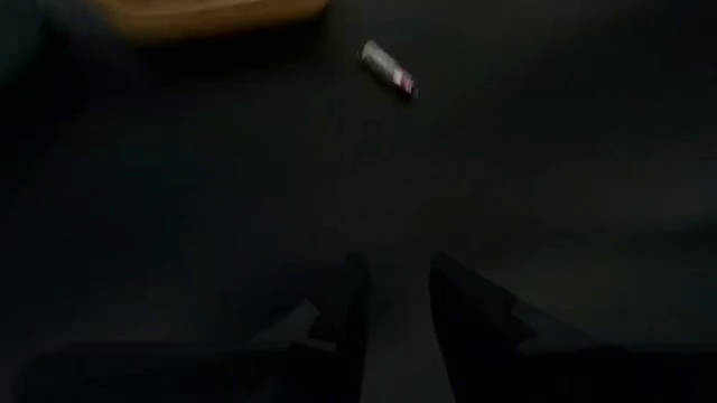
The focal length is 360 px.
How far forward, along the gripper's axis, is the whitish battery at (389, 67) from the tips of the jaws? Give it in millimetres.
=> around 157 mm
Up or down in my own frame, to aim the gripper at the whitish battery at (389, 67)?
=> up
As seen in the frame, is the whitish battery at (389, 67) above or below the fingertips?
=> above
